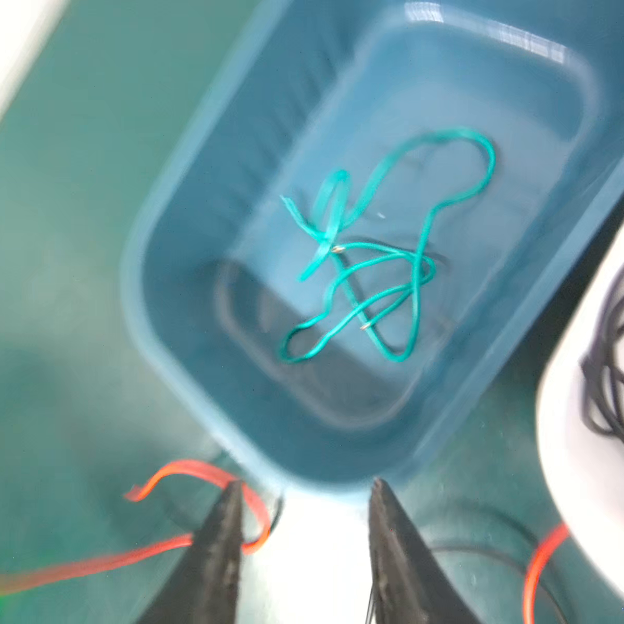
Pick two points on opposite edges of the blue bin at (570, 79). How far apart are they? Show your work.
Actual size ≈ 16.7 cm
Edges: (234, 52), (560, 282)
Apparent size = √((560 − 234)² + (282 − 52)²) = 399 px
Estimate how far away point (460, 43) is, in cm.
19.4
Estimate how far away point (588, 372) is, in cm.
10.6
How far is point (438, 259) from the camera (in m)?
0.184
